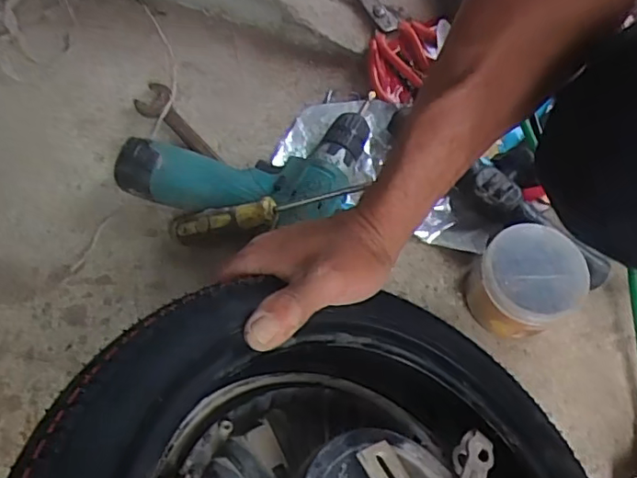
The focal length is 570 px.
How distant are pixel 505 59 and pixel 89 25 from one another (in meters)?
0.495

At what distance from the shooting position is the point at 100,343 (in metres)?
0.505

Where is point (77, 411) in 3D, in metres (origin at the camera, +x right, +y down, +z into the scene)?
(-0.114, 0.081, 0.270)

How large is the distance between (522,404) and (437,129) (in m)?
0.194

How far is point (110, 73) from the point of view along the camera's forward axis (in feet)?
2.026

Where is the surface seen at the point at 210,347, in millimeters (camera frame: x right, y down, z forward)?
(-59, 59, 311)

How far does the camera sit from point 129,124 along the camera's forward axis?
59.7 cm

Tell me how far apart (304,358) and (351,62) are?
376 millimetres

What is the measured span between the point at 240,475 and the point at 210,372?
63 millimetres

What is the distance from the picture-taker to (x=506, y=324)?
1.609 feet

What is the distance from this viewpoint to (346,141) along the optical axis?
21.25 inches

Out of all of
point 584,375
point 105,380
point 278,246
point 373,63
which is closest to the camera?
point 105,380

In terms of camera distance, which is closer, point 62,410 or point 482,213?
point 62,410

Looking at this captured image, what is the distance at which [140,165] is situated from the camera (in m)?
0.516

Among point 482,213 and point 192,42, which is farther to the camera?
point 192,42

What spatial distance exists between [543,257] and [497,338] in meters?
0.087

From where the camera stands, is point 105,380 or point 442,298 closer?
point 105,380

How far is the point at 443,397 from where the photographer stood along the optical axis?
1.312 feet

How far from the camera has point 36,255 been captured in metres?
0.535

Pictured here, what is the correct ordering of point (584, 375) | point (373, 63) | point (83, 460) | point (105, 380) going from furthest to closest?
point (373, 63)
point (584, 375)
point (105, 380)
point (83, 460)

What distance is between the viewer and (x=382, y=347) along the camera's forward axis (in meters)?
0.374

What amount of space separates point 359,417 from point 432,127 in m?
0.209

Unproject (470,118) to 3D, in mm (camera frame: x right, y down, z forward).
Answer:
(96, -77, 364)
